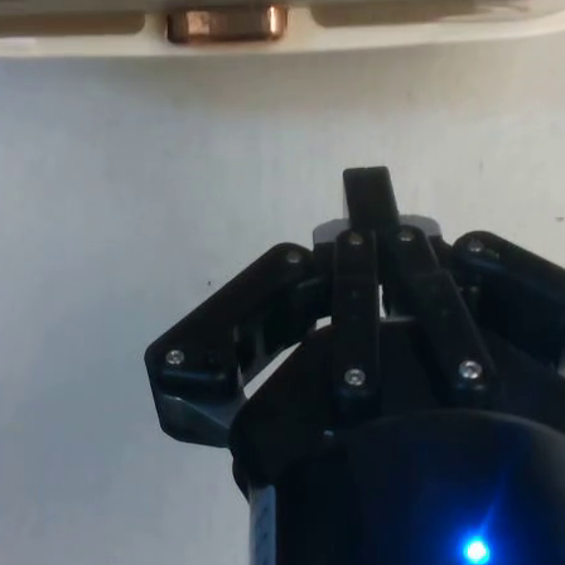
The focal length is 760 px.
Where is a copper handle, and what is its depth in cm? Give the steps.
Pixel: (228, 23)
Opposite edges: (166, 28), (286, 22)
Apparent size = √((286 - 166)² + (28 - 22)²) = 120 px
Actual size ≈ 4.4 cm
Distance = focal length × actual size / apparent size = 760 × 4.4 / 120 = 27.9 cm
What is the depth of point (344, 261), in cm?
17.6
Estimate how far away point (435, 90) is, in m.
0.420
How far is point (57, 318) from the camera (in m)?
0.490
